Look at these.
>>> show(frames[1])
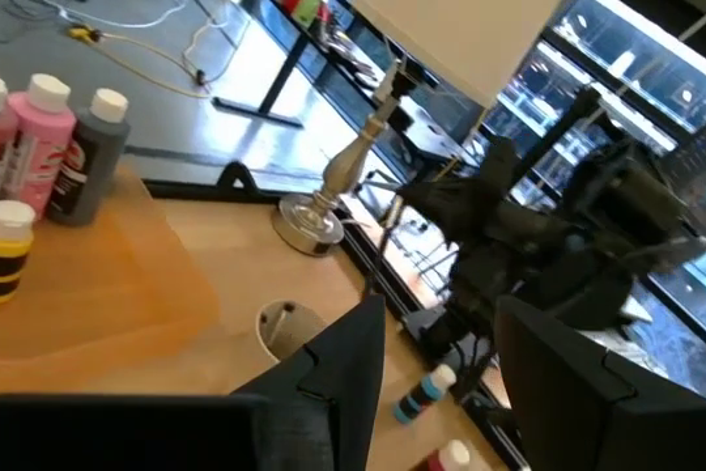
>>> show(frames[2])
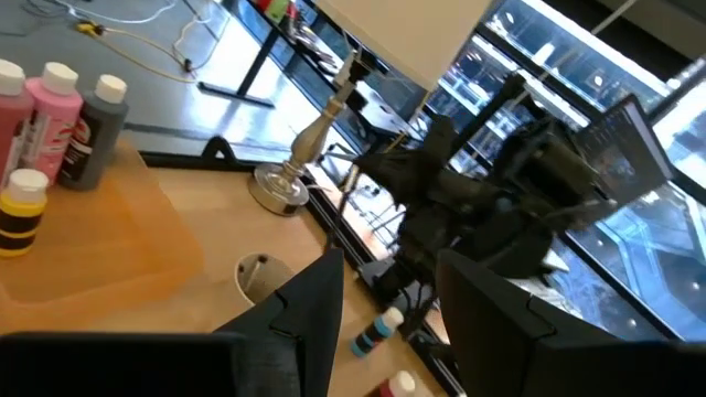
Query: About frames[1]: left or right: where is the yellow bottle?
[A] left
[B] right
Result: A
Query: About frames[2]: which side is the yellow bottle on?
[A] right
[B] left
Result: B
